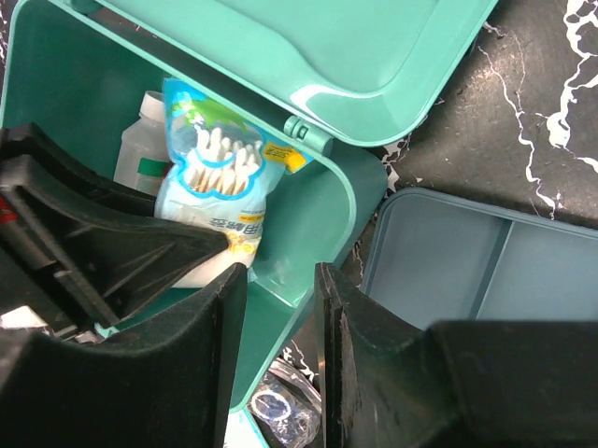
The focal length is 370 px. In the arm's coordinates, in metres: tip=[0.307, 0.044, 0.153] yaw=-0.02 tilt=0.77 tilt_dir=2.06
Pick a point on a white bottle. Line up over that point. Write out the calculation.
White bottle: at (142, 163)
Where the gripper would land: (363, 212)
Error right in the picture ≈ -0.164 m
Error up in the picture ≈ 0.033 m
Picture right, in the arm's axes = (cos(yaw), sin(yaw)) = (cos(-0.02), sin(-0.02)) = (1.000, -0.020)
Picture up, in the arm's axes = (-sin(yaw), cos(yaw)) = (0.020, 1.000)
Move = error right × picture right + error up × picture up = -0.164 × (1.000, -0.020) + 0.033 × (0.020, 1.000) = (-0.163, 0.036) m
Goal = tip + move = (0.307, 0.044) + (-0.163, 0.036) = (0.144, 0.080) m
Length of the move = √((-0.163)² + 0.036²) = 0.167 m
Lined up before the move (within 0.02 m)? 0.167 ≥ 0.02, so no
